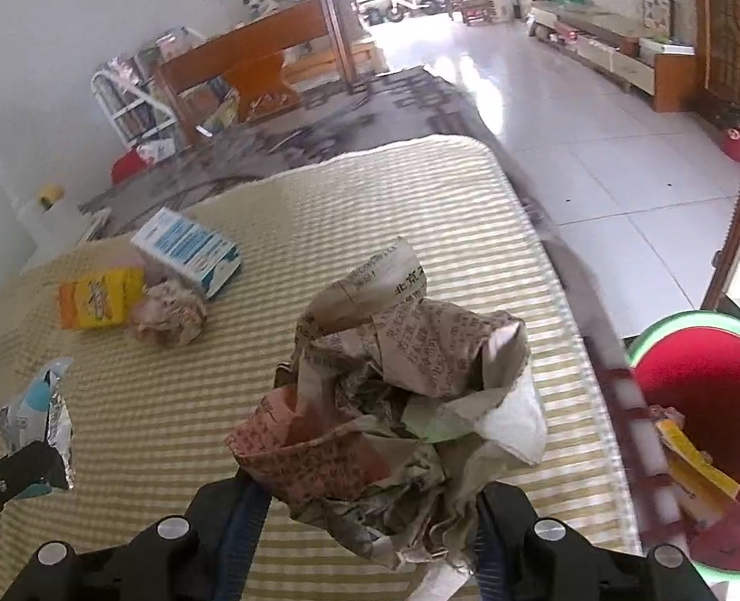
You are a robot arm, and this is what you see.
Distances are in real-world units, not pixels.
<question>how far is it pixel [649, 40] to pixel [436, 14]
Round it.</question>
<answer>334 cm.</answer>
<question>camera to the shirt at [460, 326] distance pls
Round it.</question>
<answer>Not found.</answer>
<question>Find a crumpled newspaper ball. Give the pixel, then the depth in centimeters.</question>
<answer>[399, 404], 9 cm</answer>
